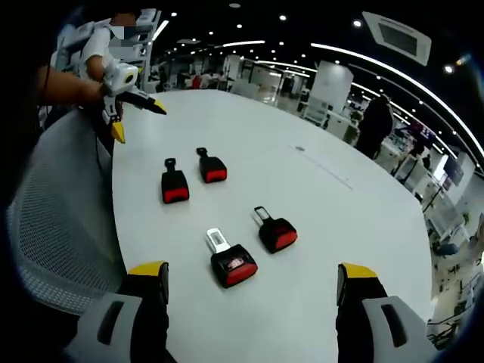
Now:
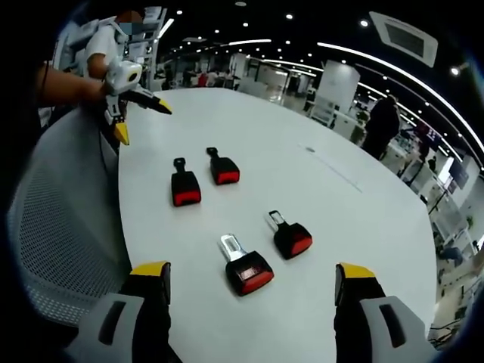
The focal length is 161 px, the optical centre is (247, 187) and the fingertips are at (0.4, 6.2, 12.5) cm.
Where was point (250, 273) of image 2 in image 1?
[233, 265]
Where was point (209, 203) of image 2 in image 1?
[198, 200]
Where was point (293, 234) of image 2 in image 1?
[277, 228]
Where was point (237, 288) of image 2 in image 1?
[221, 280]
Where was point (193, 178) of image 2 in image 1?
[182, 177]
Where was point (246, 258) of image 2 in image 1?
[230, 251]
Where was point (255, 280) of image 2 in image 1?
[239, 272]
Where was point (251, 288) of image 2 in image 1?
[235, 280]
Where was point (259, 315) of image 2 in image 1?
[244, 308]
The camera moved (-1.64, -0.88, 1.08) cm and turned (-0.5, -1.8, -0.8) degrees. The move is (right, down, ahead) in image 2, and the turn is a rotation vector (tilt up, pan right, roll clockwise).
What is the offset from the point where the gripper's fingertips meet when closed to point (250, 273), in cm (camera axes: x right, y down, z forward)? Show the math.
Match in image 1: (233, 265)
Lens distortion: too large to triangulate
Depth by eye ≈ 17.6 cm
Right of the camera ≈ 0.4 cm
Down from the camera ≈ 10.6 cm
Offset = (right, down, depth) - fingertips = (0.4, 10.6, 17.6) - (0.4, 6.2, 12.5) = (0.0, 4.4, 5.1) cm
Between the fingers? no
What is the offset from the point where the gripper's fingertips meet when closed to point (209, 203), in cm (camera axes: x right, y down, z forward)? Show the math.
Match in image 1: (198, 200)
Lens distortion: small
Without the rotation = (198, 200) rotated by (0.5, 1.8, 0.8) degrees = (203, 198)
Disparity in x = 203 - 209 = -6 px, too small to triangulate
Depth by eye ≈ 29.1 cm
Right of the camera = (x - centre x) × depth / focal length = (209 - 247) × 29.1 / 161 = -6.9 cm
Down from the camera = (y - centre y) × depth / focal length = (203 - 187) × 29.1 / 161 = 2.9 cm
Offset = (right, down, depth) - fingertips = (-6.9, 2.9, 29.1) - (0.4, 6.2, 12.5) = (-7.3, -3.3, 16.6) cm
Between the fingers? no
